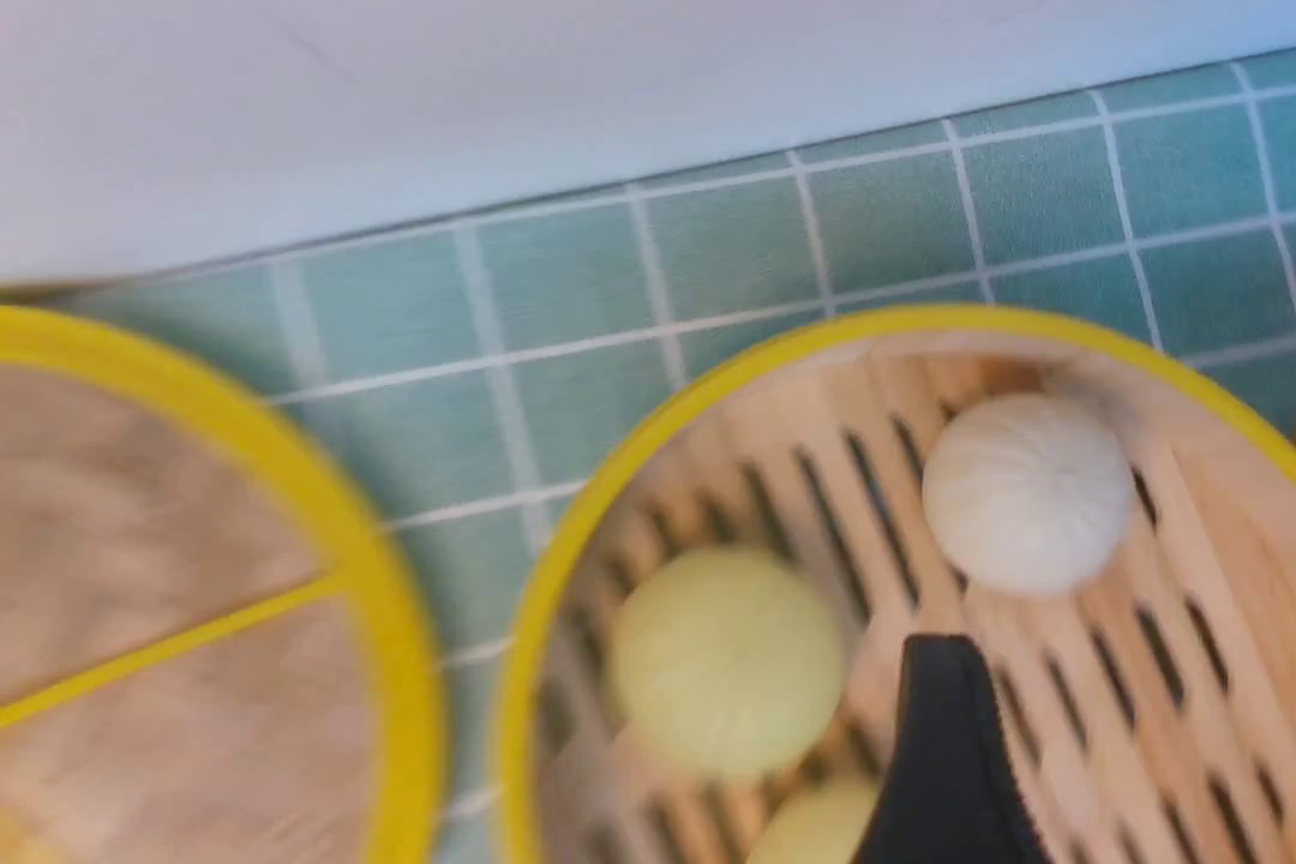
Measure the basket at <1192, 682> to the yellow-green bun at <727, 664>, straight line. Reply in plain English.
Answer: Close to 13.3 cm.
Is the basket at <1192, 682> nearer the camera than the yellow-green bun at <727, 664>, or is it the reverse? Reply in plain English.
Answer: The yellow-green bun is closer to the camera.
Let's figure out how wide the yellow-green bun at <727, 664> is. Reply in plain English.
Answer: About 5.4 cm.
